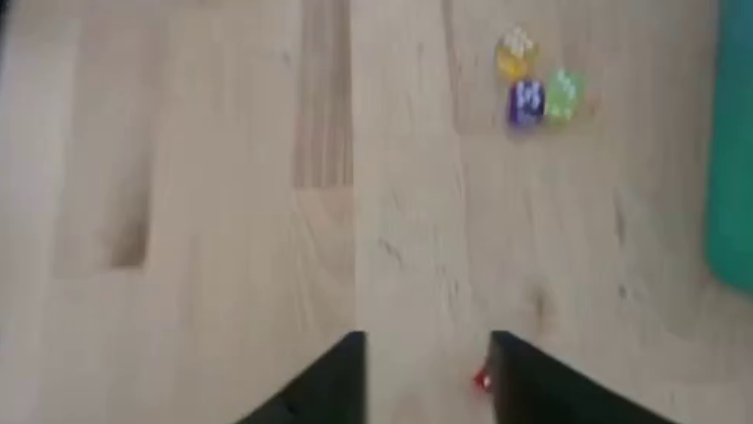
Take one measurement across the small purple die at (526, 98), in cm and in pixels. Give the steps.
Actual size ≈ 2.1 cm
Edge pixels: (526, 80), (526, 127)
Size in pixels = 127 − 80 = 47 px
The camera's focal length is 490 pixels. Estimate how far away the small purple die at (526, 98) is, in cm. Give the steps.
Distance from the camera = focal length × actual size / size in pixels = 490 × 2.1 / 47 = 21.9 cm
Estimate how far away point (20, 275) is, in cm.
22.6
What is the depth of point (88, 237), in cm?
22.5
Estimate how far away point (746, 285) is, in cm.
17.4
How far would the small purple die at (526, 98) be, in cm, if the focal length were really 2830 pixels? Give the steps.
Distance from the camera = focal length × actual size / size in pixels = 2830 × 2.1 / 47 = 126.4 cm
